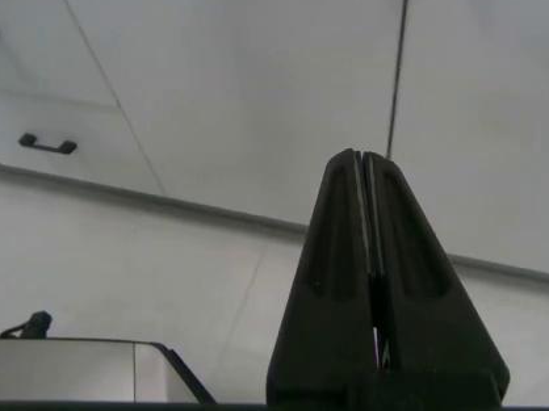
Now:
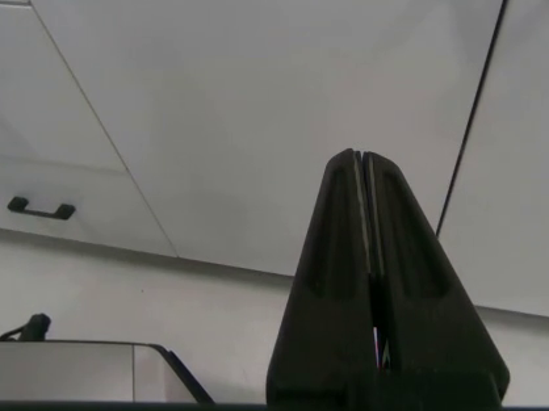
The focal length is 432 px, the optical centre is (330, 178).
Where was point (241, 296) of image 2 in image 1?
[222, 238]
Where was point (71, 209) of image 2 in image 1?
[73, 146]
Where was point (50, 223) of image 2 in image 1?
[55, 159]
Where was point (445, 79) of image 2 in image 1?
[377, 18]
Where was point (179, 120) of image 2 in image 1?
[160, 55]
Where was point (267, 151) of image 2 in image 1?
[235, 87]
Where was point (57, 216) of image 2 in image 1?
[60, 150]
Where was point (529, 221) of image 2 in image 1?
[466, 161]
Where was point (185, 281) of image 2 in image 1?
[173, 223]
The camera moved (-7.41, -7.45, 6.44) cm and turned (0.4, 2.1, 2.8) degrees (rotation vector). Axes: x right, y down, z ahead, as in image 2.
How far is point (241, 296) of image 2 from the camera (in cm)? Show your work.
In image 1: (222, 238)
Lens distortion: small
Without the rotation = (222, 238) rotated by (-0.4, -2.1, -2.8) degrees = (208, 247)
Shift in y = 247 - 296 = -49 px
Pixels from centre = 247 - 178 = 69 px
Depth = (focal length * move down - pixels from centre * move ahead) / shift = (432 * (-7.45) - 69 * 6.44) / (-49) = (-3218.4 - 444.36) / (-49) = -3662.76 / (-49) = 74.8 cm
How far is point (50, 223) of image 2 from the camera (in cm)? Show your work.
In image 1: (55, 159)
Lens distortion: small
Without the rotation = (55, 159) rotated by (-0.4, -2.1, -2.8) degrees = (32, 176)
Shift in y = 176 - 223 = -47 px
Pixels from centre = 176 - 178 = -2 px
Depth = (focal length * move down - pixels from centre * move ahead) / shift = (432 * (-7.45) - (-2) * 6.44) / (-47) = (-3218.4 - (-12.88)) / (-47) = -3205.52 / (-47) = 68.2 cm
